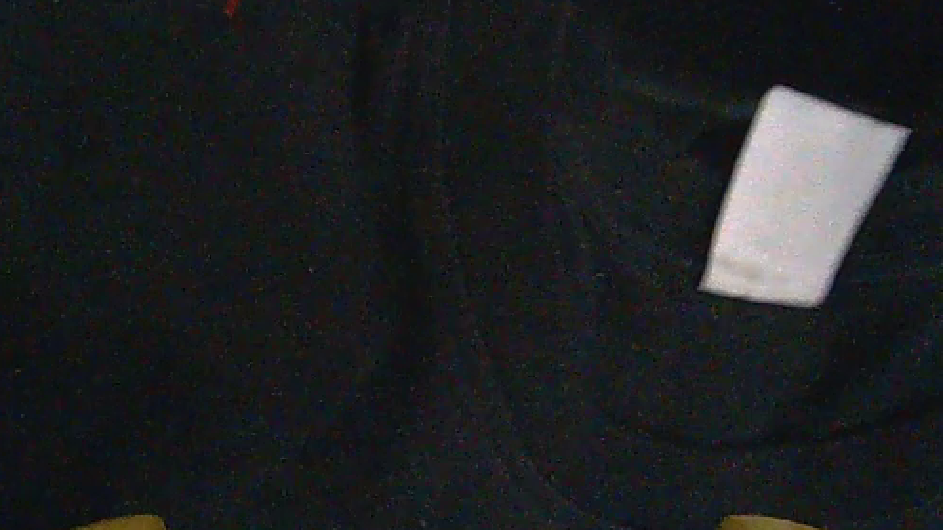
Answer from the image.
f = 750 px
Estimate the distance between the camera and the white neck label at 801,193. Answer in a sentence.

The white neck label at 801,193 appears at a camera distance of 0.171 m.

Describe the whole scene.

Dark, slightly creased fabric fills almost the whole view. A pale, roughly rectangular tag or patch lies at a tilt on the right side, and a tiny bit of red shows at the top edge towards the left. Two yellowish tips, probably the gripper's fingers, peek in at the bottom.

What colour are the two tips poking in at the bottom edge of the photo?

Yellow

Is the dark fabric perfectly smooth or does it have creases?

The dark fabric has some soft creases and folds in it.

